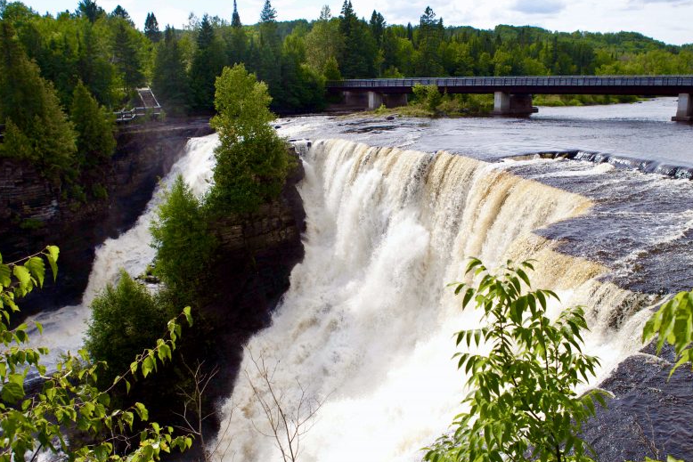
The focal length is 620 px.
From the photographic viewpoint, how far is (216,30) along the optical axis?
81.0m

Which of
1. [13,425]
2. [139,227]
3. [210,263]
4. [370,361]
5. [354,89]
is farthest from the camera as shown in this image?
[354,89]

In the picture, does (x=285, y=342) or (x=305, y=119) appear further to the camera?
(x=305, y=119)

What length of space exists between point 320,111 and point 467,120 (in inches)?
805

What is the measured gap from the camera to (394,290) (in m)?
23.6

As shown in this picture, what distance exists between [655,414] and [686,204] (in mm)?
11019

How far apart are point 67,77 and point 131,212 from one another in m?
18.0

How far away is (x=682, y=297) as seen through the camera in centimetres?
263

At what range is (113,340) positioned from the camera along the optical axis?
21912 millimetres

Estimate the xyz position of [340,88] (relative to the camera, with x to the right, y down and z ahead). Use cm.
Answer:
(-58, -1531, 6665)

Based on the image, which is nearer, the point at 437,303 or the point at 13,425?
the point at 13,425

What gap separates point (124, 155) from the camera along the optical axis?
38.3 metres

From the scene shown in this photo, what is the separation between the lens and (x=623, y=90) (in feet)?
148

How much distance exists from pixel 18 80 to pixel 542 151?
27.1 metres

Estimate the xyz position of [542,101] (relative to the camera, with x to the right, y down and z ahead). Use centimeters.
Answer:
(2192, -1447, 6847)

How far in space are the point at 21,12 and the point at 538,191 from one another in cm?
7399

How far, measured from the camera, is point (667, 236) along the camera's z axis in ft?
49.2

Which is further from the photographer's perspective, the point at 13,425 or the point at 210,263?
the point at 210,263

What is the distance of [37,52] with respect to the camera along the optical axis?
4785cm

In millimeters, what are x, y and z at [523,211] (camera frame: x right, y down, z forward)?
(5467, -605, 18853)

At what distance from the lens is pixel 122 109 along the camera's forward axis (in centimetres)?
4871

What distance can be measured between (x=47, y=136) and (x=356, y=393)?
22.9 meters

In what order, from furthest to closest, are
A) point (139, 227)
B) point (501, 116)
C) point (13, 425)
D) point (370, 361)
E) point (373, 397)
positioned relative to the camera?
point (501, 116)
point (139, 227)
point (370, 361)
point (373, 397)
point (13, 425)
